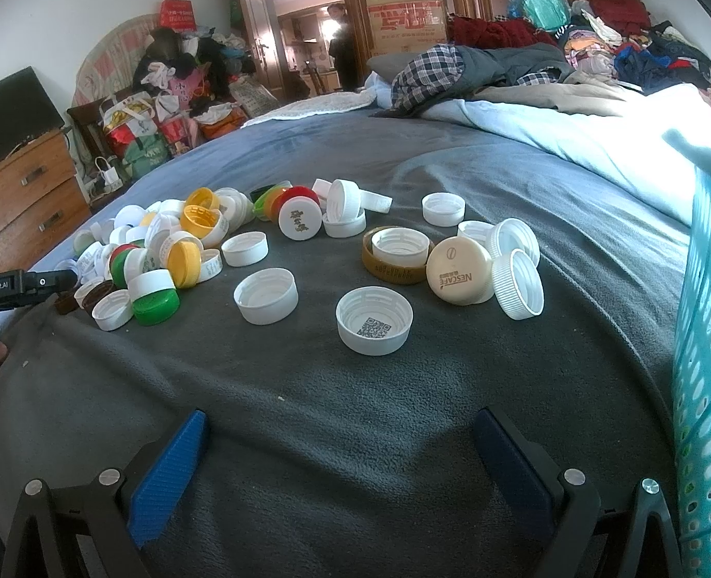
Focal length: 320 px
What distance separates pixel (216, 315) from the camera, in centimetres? Approx. 15.0 cm
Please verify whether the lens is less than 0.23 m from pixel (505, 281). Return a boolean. True
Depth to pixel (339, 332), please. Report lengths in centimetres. Approx. 12.5 cm
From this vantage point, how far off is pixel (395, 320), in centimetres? Approx. 12.9 cm
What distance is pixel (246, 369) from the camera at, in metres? Approx. 0.118 m
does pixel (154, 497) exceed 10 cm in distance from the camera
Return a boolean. False
